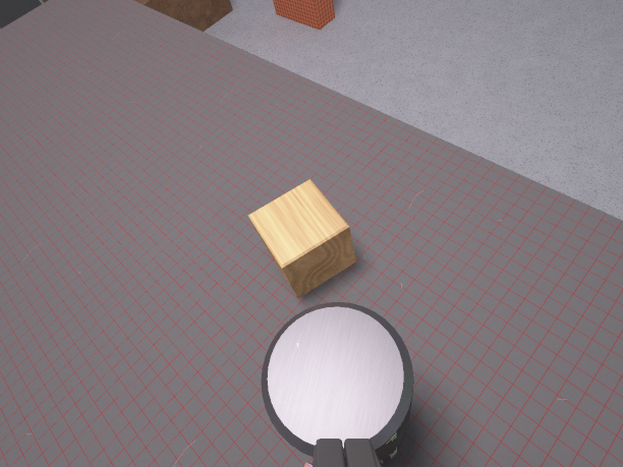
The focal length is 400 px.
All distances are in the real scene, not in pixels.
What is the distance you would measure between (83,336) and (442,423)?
11.61 inches

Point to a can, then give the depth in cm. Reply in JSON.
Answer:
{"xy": [339, 378], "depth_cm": 16.6}

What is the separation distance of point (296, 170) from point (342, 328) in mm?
246

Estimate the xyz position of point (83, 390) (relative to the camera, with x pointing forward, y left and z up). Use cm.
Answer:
(31.5, 18.1, -12.4)

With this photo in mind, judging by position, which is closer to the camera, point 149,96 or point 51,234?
point 51,234

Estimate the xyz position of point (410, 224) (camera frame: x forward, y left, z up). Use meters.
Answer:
(0.340, -0.085, 0.008)

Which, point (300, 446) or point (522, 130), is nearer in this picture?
point (300, 446)

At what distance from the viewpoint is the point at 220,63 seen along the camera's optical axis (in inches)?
20.53

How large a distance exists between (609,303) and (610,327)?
1.7 cm

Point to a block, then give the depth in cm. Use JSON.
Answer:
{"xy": [304, 237], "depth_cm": 28.5}

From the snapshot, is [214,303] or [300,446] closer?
[300,446]

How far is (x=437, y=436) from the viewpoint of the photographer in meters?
0.253

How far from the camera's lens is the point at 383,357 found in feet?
0.548

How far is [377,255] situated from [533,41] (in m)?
1.464

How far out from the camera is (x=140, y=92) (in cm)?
52.0

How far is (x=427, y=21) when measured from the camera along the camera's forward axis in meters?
1.570

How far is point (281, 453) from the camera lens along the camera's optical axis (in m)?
0.265

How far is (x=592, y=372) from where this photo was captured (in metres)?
0.256

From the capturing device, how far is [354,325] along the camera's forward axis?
6.96 inches
